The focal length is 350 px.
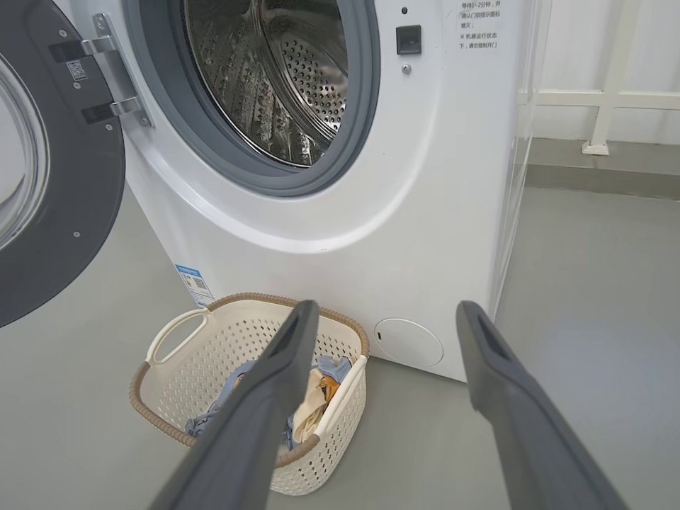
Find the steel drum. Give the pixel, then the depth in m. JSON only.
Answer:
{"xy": [276, 77], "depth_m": 0.699}

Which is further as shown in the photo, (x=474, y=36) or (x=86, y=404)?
(x=86, y=404)

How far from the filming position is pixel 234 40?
0.637 m

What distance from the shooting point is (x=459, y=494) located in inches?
15.85

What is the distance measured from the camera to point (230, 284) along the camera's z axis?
63.6 cm

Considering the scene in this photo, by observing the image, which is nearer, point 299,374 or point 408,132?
point 299,374

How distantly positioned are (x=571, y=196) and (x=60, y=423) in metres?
1.221

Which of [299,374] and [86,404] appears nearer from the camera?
[299,374]

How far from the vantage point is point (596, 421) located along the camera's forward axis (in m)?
0.434

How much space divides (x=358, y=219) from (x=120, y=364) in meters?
0.557

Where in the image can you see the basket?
(156, 404)

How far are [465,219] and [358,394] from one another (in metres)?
0.241

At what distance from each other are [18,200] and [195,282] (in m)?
0.313

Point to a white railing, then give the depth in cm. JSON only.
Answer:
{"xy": [633, 100], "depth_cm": 83.0}

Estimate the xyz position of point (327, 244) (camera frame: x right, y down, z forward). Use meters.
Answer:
(-0.016, -0.013, 0.469)

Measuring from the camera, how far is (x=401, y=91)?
12.37 inches

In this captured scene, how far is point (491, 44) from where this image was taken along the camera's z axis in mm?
246

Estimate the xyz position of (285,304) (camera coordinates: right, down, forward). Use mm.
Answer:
(-82, 75, 549)

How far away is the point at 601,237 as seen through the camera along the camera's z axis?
75.1cm

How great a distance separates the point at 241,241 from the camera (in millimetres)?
539
